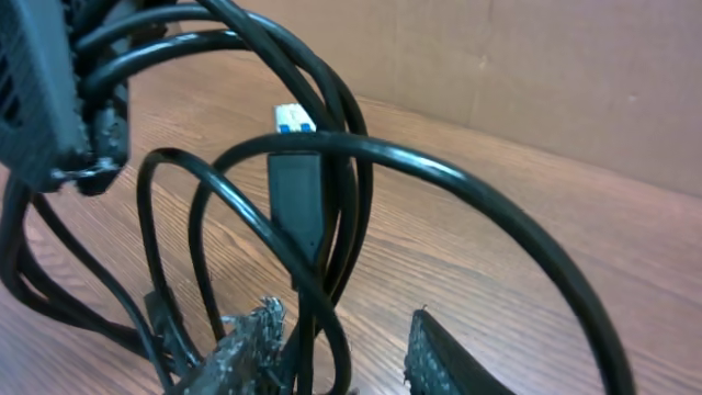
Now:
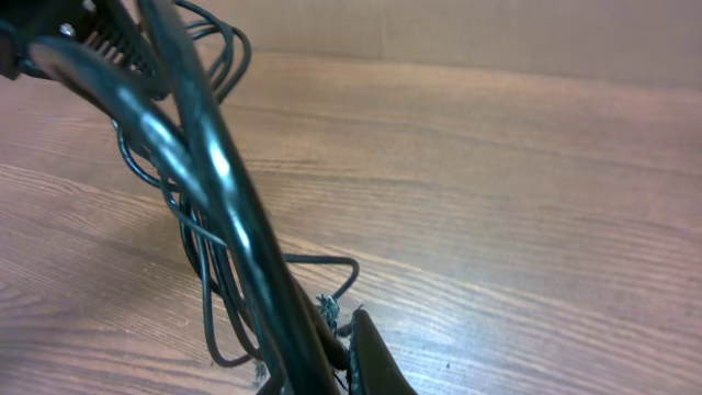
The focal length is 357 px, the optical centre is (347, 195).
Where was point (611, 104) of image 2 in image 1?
out of view
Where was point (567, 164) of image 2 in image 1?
[665, 301]
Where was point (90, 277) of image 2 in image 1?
[130, 276]
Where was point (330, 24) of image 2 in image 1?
[422, 82]
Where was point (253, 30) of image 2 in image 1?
[347, 72]
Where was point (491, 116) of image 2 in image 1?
[578, 218]
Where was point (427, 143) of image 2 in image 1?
[495, 230]
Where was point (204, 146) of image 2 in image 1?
moved
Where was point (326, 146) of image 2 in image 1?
[386, 205]
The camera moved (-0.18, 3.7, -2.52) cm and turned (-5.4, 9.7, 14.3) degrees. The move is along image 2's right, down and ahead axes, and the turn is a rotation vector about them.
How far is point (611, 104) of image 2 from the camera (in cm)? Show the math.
Match in image 1: out of view, so can't triangulate
Depth by eye ≈ 50.4 cm
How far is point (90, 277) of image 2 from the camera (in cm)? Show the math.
Match in image 1: (130, 276)
Lens distortion: small
Without the rotation = (130, 276) rotated by (5.4, -9.7, -14.3) degrees = (71, 313)
Shift in y = 313 − 277 = 36 px
Pixels from centre = 313 − 195 = 118 px
Depth = (focal length × move down − pixels from centre × move ahead) / shift = (357 × 3.7 − 118 × (-2.52)) / 36 = (1320.9 − (-297.36)) / 36 = 1618.26 / 36 = 45.0 cm
